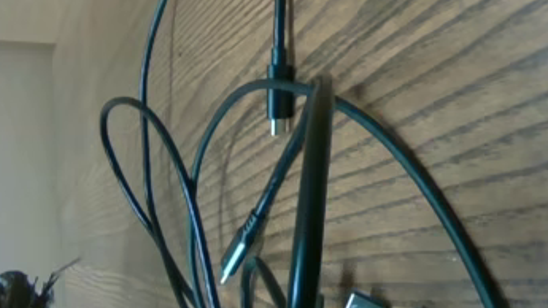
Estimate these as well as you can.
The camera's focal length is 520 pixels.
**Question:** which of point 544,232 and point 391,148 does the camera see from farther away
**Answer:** point 391,148

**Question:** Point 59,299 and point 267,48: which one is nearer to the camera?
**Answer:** point 267,48

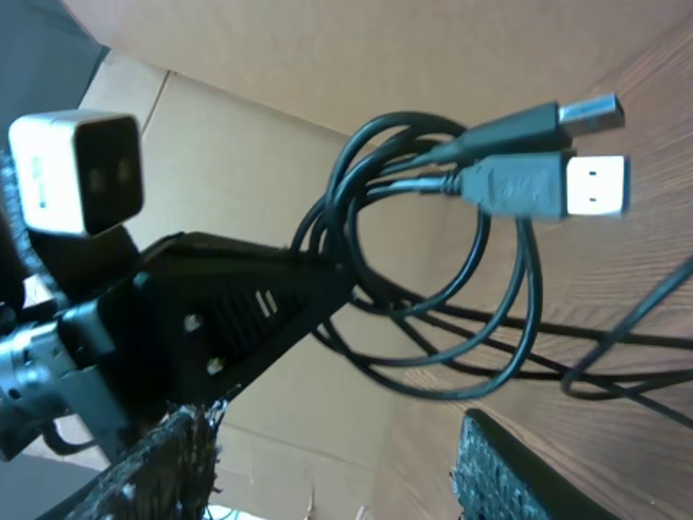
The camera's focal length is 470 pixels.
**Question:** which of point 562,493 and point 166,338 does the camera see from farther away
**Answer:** point 166,338

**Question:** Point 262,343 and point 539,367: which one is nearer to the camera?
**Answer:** point 262,343

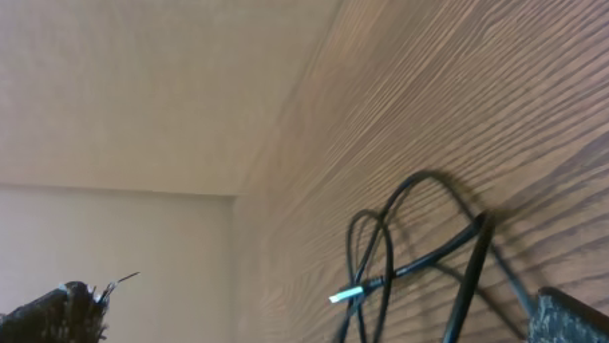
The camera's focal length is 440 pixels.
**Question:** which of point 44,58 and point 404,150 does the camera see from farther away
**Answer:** point 44,58

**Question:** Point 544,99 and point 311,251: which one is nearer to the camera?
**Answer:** point 544,99

